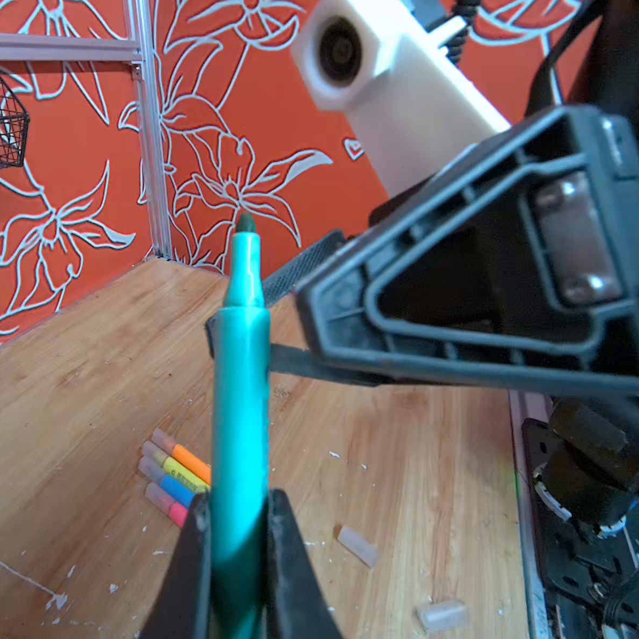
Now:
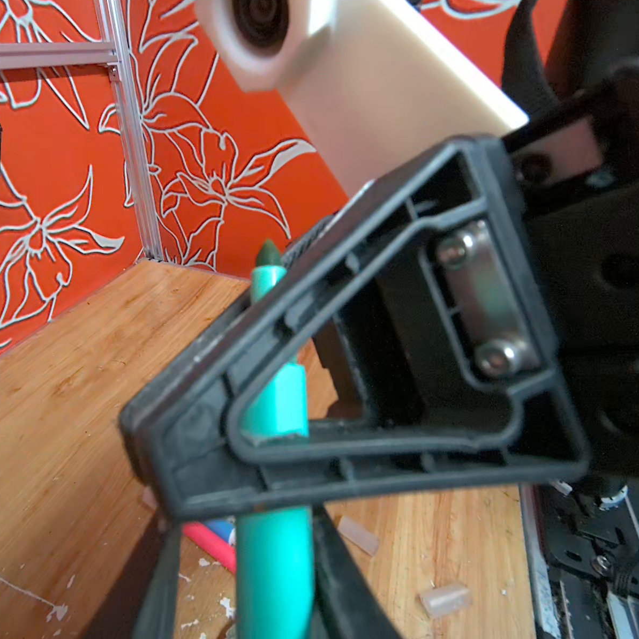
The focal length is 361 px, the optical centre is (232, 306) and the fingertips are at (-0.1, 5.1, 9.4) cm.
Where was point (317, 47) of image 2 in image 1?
[378, 83]
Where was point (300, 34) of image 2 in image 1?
[367, 74]
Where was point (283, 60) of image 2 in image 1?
[353, 91]
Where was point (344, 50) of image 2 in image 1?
[398, 87]
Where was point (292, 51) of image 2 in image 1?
[360, 85]
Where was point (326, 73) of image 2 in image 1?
[383, 103]
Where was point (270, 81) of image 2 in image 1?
[340, 105]
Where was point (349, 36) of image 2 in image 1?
[402, 78]
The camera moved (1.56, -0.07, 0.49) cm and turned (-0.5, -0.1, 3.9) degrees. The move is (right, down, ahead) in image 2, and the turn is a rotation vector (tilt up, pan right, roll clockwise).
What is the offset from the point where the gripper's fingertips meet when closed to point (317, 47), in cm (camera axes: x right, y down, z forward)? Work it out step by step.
Same point in image 1: (378, 83)
Lens distortion: small
With the camera's turn undone = (378, 83) rotated by (0.5, 0.1, -3.9) degrees = (364, 69)
Parallax in x = 364 - 317 = 47 px
Pixels from centre = 364 - 232 = 132 px
Depth = (focal length × move right - pixels from centre × move ahead) / parallax = (361 × 1.56 - 132 × 0.49) / 47 = (563.16 - 64.68) / 47 = 498.48 / 47 = 10.6 cm
Right of the camera ≈ 2.5 cm
Down from the camera ≈ -7.1 cm
Offset = (right, down, depth) - fingertips = (2.5, -7.1, 10.6) - (-0.1, 5.1, 9.4) = (2.6, -12.2, 1.2) cm
Between the fingers? no
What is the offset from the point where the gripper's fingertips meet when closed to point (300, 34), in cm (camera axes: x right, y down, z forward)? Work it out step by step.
Same point in image 1: (367, 74)
Lens distortion: small
With the camera's turn undone = (367, 74) rotated by (0.5, 0.1, -3.9) degrees = (352, 61)
Parallax in x = 352 - 300 = 52 px
Pixels from centre = 352 - 232 = 120 px
Depth = (focal length × move right - pixels from centre × move ahead) / parallax = (361 × 1.56 - 120 × 0.49) / 52 = (563.16 - 58.8) / 52 = 504.36 / 52 = 9.7 cm
Right of the camera ≈ 1.8 cm
Down from the camera ≈ -6.8 cm
Offset = (right, down, depth) - fingertips = (1.8, -6.8, 9.7) - (-0.1, 5.1, 9.4) = (1.9, -11.9, 0.3) cm
Between the fingers? no
